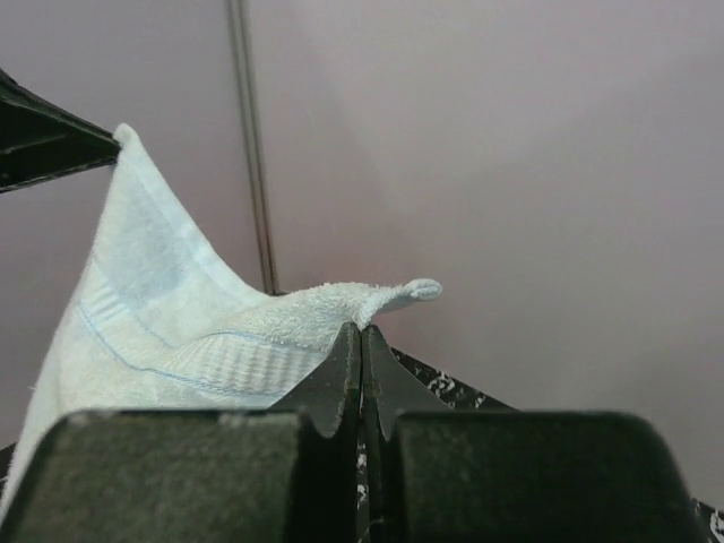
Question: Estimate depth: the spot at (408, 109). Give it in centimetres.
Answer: 72.5 centimetres

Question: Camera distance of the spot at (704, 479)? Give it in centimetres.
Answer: 66.4 centimetres

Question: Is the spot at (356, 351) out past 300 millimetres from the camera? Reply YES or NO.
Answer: NO

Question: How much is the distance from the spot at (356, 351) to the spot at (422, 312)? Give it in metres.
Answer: 0.793 metres

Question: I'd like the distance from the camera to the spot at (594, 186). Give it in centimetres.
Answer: 59.4 centimetres

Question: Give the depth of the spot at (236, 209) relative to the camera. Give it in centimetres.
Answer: 104.2 centimetres

